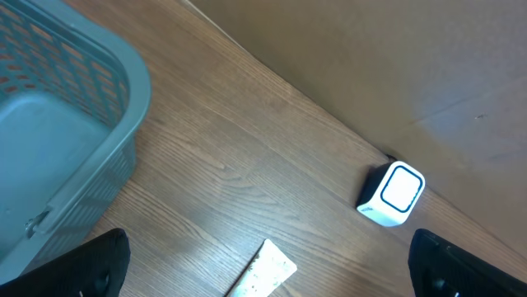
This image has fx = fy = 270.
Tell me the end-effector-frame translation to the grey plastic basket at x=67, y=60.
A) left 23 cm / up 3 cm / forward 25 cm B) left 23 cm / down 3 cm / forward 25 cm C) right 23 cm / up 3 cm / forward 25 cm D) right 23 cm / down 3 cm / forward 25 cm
A
